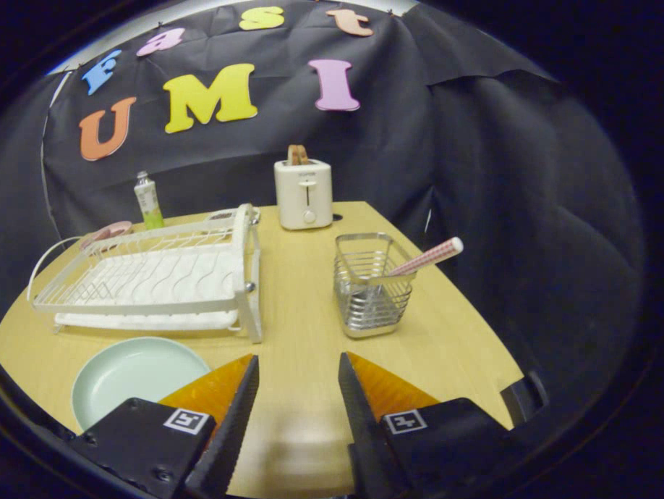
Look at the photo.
Query: If I'm looking into the lens and want the white toaster moved next to the small bottle at 146,194, do I move it to my left or right?
Result: Right
Query: Would moving the white toaster a bit to the right, as the camera sees it, bring it sideways closer to the small bottle at 146,194?
Result: No
